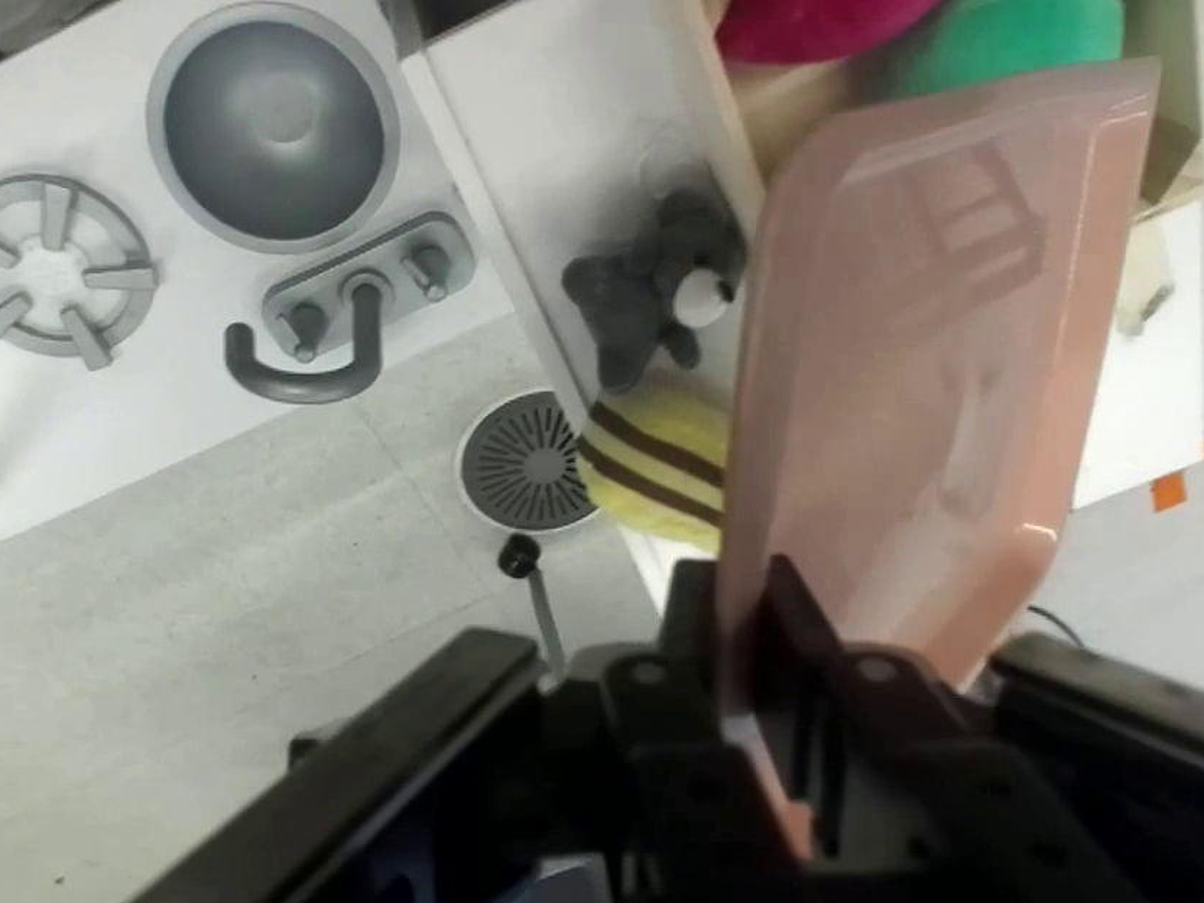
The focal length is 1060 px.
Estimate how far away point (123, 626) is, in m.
1.518
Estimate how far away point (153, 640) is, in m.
1.540
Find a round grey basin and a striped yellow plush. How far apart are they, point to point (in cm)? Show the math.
Round grey basin: at (275, 124), depth ≈ 71.8 cm
Striped yellow plush: at (654, 438), depth ≈ 36.9 cm
Offset across the image ≈ 32.5 cm
Depth offset = 71.8 − 36.9 = 34.9 cm
Straight-line distance = √(offset across the image² + depth offset²) = √(32.5² + 34.9²) = 47.7 cm
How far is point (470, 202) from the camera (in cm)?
35.4
